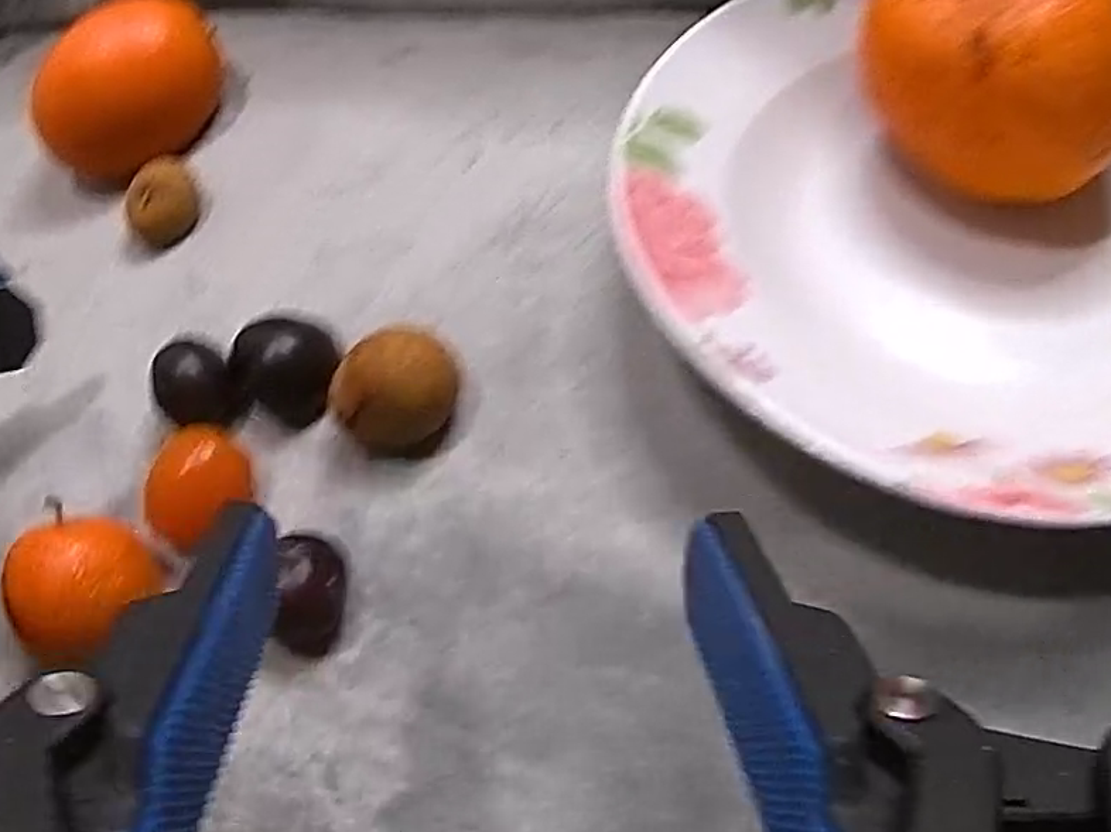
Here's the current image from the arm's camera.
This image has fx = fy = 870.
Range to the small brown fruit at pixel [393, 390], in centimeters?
18.3
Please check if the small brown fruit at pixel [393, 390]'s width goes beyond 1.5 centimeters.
Yes.
